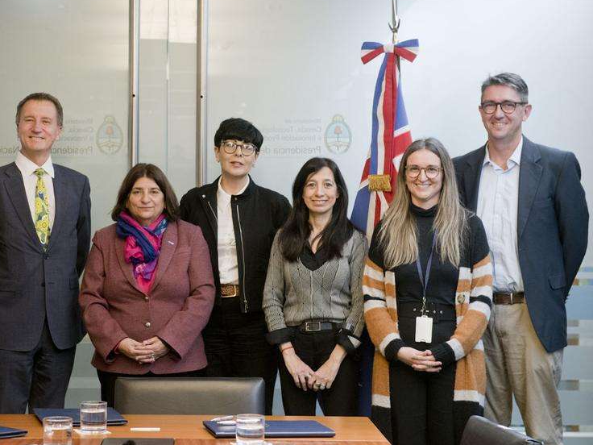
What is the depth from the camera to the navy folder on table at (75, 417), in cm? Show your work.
Edges: (35, 417), (122, 416)
Actual size across the view: about 30.4 cm
Apparent size = sqrt((122 - 35)^2 + (417 - 416)^2) = 87 px
Focal length: about 850 px
Depth = focal length * actual size / apparent size = 850 * 30.4 / 87 = 297.0 cm
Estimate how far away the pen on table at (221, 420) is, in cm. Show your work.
Edges: (210, 420), (235, 418)
Actual size across the view: about 8.6 cm
Apparent size = sqrt((235 - 210)^2 + (420 - 418)^2) = 25 px
Depth = focal length * actual size / apparent size = 850 * 8.6 / 25 = 292.4 cm
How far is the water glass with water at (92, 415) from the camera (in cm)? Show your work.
Edges: (93, 401), (93, 433)
Actual size across the view: about 10.7 cm
Apparent size = 433 - 401 = 32 px
Depth = focal length * actual size / apparent size = 850 * 10.7 / 32 = 284.2 cm
